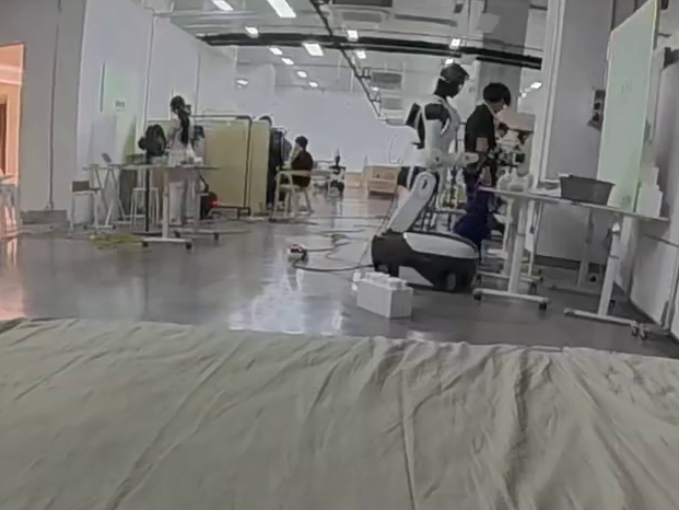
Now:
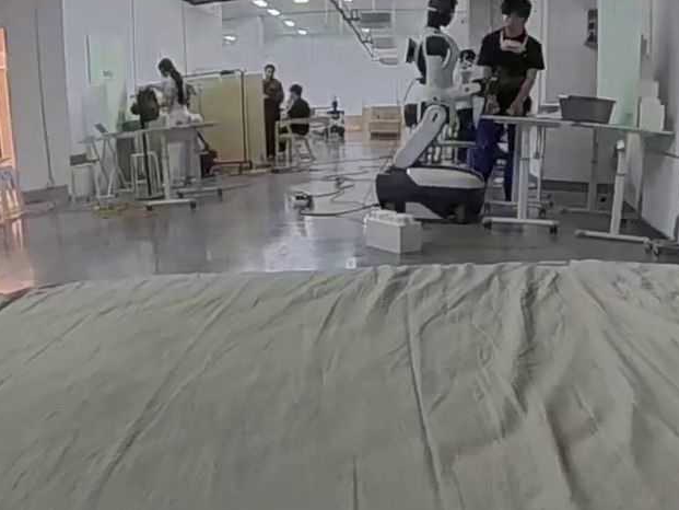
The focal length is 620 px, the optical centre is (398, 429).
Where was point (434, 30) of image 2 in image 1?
[440, 97]
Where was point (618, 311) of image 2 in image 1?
[610, 406]
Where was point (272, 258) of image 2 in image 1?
[260, 309]
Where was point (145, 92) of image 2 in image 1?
[154, 127]
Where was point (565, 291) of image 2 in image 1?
[559, 381]
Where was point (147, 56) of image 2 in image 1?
[159, 91]
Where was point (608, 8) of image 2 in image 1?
[616, 90]
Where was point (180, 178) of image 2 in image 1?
[179, 217]
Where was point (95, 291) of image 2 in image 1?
[88, 331]
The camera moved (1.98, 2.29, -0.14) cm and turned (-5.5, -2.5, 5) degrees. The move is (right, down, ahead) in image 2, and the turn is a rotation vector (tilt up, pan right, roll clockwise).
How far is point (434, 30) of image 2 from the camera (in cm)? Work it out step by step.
Same point in image 1: (440, 97)
Lens distortion: too large to triangulate
Depth by eye: about 347.3 cm
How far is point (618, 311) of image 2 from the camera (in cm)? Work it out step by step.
Same point in image 1: (610, 406)
Lens distortion: too large to triangulate
Depth by eye: about 80.8 cm
